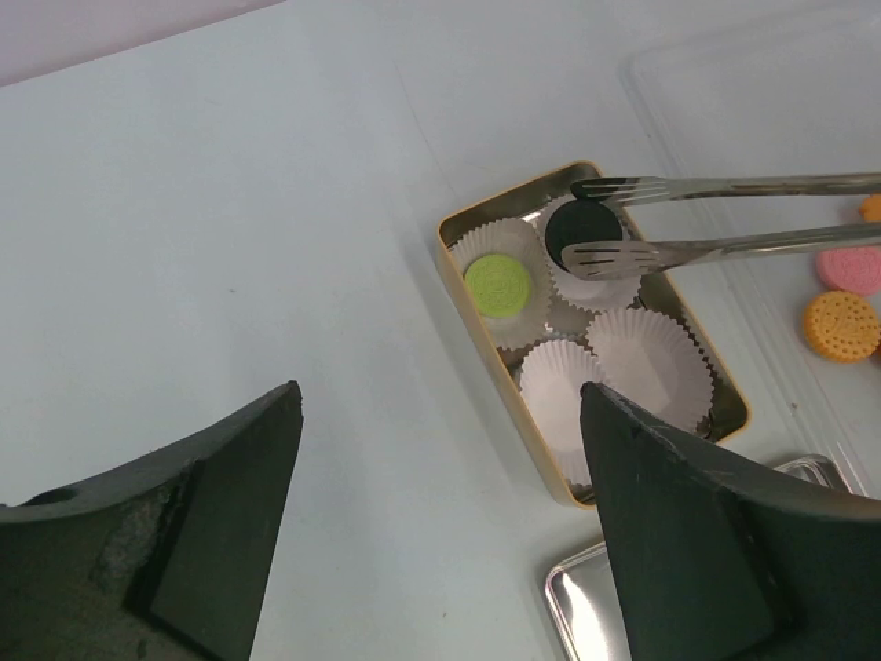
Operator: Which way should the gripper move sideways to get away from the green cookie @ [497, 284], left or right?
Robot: left
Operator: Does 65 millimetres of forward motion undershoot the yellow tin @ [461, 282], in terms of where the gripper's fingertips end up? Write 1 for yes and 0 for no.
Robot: 1
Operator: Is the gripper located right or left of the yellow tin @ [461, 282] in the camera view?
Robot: left
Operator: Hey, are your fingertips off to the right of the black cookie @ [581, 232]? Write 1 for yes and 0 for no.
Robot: 0
